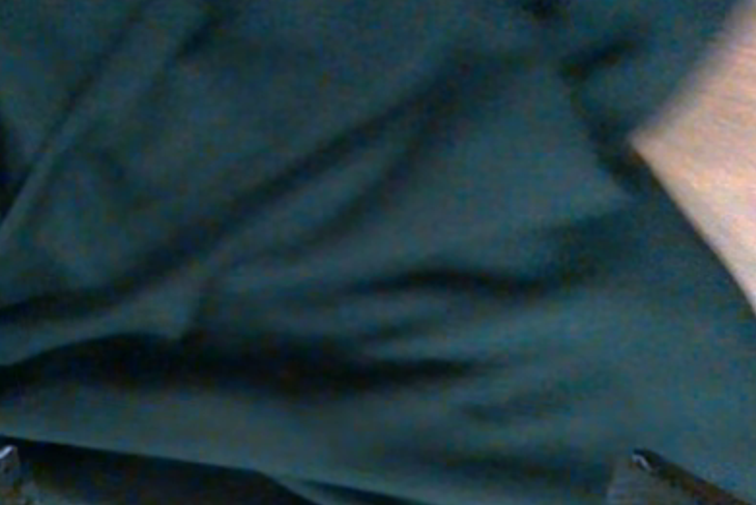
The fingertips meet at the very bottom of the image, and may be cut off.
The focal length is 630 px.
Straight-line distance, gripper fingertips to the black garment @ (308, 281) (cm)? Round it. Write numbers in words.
Nineteen centimetres.
